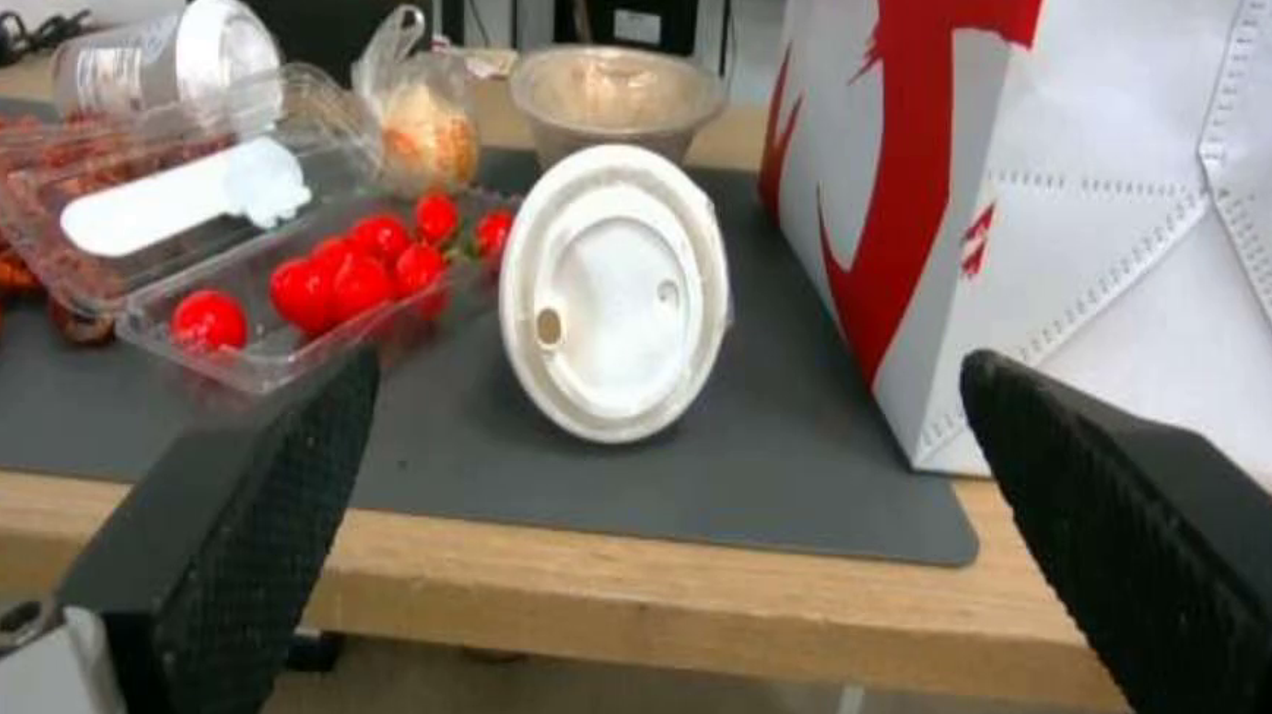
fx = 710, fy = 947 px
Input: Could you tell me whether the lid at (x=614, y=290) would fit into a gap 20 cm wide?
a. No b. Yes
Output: b
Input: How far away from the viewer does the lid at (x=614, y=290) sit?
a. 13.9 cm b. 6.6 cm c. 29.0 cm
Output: c
